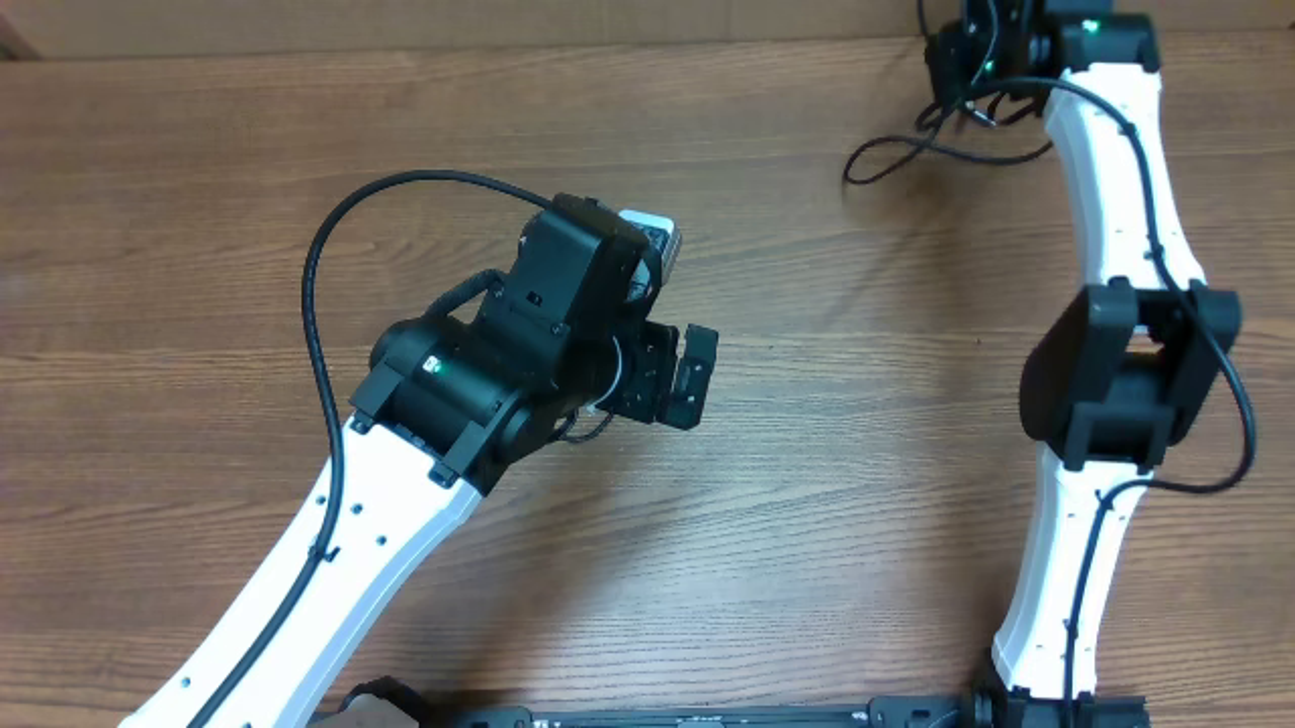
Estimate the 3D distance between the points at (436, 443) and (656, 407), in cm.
19.5
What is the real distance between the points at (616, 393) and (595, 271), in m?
0.126
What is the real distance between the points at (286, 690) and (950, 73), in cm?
71.3
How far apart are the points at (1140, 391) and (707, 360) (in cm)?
27.4
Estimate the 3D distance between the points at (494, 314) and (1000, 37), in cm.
52.5
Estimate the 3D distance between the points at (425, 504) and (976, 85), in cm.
63.5
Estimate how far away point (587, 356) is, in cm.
52.9
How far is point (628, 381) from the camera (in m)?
0.588
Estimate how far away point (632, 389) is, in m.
0.589
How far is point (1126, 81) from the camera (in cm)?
62.3
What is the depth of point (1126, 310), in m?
0.542
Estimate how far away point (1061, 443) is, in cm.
60.1
